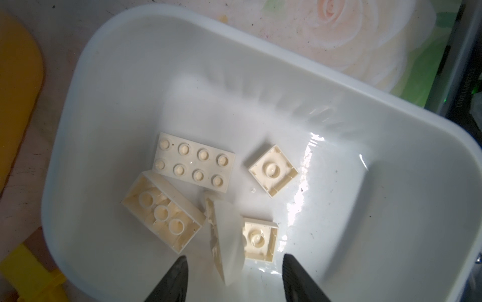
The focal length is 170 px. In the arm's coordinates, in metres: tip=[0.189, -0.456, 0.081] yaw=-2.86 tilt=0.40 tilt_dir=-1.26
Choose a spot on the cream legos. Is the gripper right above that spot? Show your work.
Cream legos: at (194, 163)
Going straight down, the gripper lands at: (234, 231)
Gap right in the picture ≈ -0.032 m
Gap up in the picture ≈ 0.047 m
Picture right, in the arm's axes = (cos(yaw), sin(yaw)) = (cos(-2.86), sin(-2.86)) = (-0.961, -0.278)
Picture up, in the arm's axes = (-sin(yaw), cos(yaw)) = (0.278, -0.961)
Move = gap right × picture right + gap up × picture up = -0.032 × (-0.961, -0.278) + 0.047 × (0.278, -0.961) = (0.044, -0.036) m
New position = tip + move = (0.189, -0.456) + (0.044, -0.036) = (0.233, -0.492) m
Length of the move = √(0.044² + (-0.036)²) = 0.057 m
Lined up (within 0.02 m)? 0.057 ≥ 0.02, so no
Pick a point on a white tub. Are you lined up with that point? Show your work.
White tub: at (86, 109)
Going straight down, the gripper lands at: (234, 231)
Gap right in the picture ≈ -0.085 m
Gap up in the picture ≈ 0.079 m
Picture right, in the arm's axes = (cos(yaw), sin(yaw)) = (cos(-2.86), sin(-2.86)) = (-0.961, -0.278)
Picture up, in the arm's axes = (-sin(yaw), cos(yaw)) = (0.278, -0.961)
Move = gap right × picture right + gap up × picture up = -0.085 × (-0.961, -0.278) + 0.079 × (0.278, -0.961) = (0.104, -0.052) m
New position = tip + move = (0.189, -0.456) + (0.104, -0.052) = (0.293, -0.508) m
Length of the move = √(0.104² + (-0.052)²) = 0.116 m
Lined up (within 0.02 m)? 0.116 ≥ 0.02, so no
